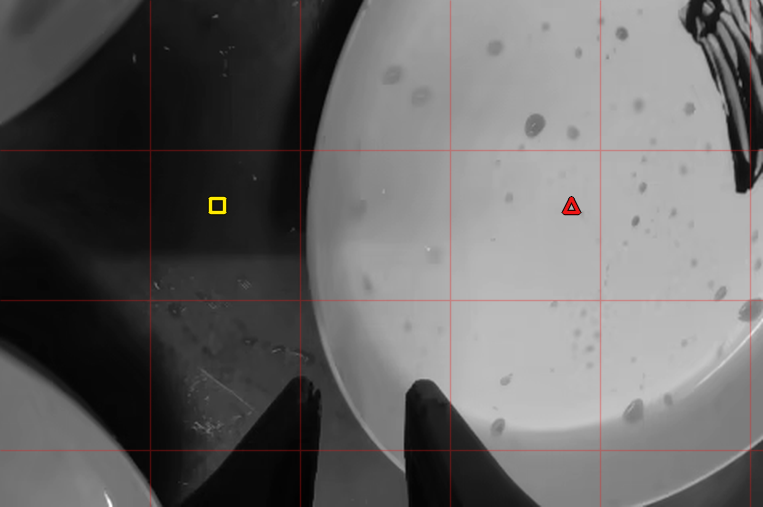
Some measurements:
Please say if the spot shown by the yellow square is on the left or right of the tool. left
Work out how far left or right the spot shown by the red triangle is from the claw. right: 56 millimetres
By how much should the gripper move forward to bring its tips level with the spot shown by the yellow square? 35 millimetres
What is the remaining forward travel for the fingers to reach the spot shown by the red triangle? 56 millimetres
